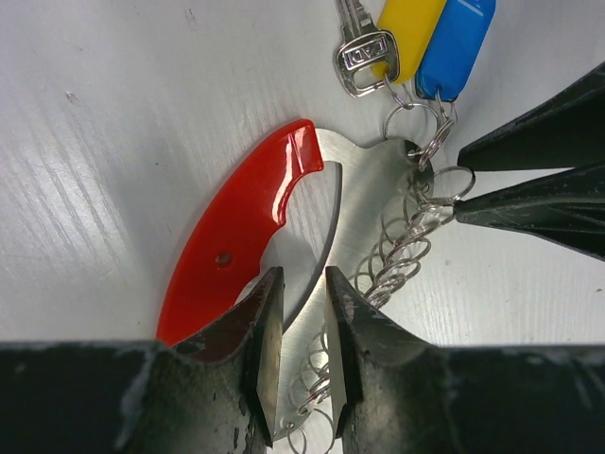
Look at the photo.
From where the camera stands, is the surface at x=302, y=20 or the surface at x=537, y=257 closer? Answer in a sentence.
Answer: The surface at x=302, y=20 is closer.
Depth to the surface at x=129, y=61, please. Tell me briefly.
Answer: 111 mm or so.
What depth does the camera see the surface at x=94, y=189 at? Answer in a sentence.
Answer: I'd estimate 117 mm.
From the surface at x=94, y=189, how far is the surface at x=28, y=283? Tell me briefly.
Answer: About 37 mm.
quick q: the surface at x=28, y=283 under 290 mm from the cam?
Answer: Yep
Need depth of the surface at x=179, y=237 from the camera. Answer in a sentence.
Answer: It's 131 mm away.
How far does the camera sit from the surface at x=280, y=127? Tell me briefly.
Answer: About 134 mm from the camera.
